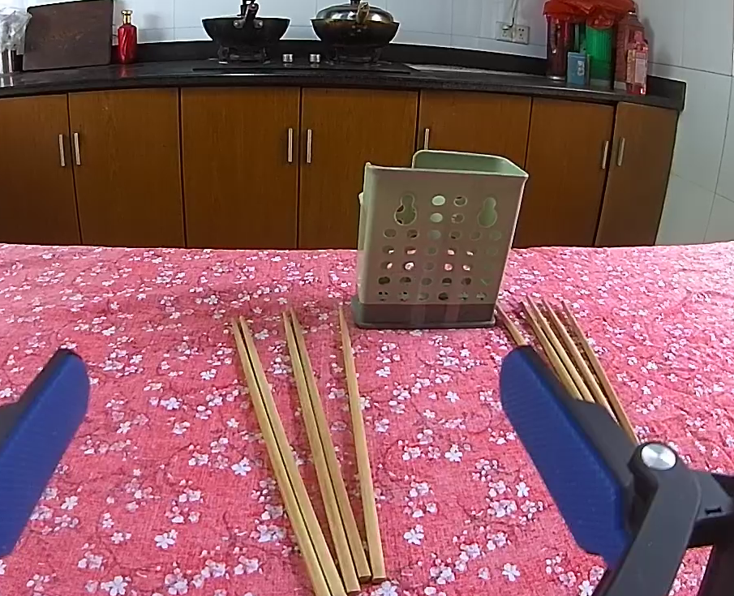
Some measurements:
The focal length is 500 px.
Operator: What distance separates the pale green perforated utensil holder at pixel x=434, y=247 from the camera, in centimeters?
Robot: 40.4 cm or so.
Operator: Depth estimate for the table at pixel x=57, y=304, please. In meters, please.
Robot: Around 0.391 m.
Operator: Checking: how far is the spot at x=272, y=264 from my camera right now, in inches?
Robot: The camera is 20.4 in from the spot at x=272, y=264.
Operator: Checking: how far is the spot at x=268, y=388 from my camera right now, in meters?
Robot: Estimated at 0.340 m.
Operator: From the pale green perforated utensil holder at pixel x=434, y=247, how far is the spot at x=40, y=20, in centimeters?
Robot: Close to 207.1 cm.
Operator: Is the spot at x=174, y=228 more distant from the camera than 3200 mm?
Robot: Nope
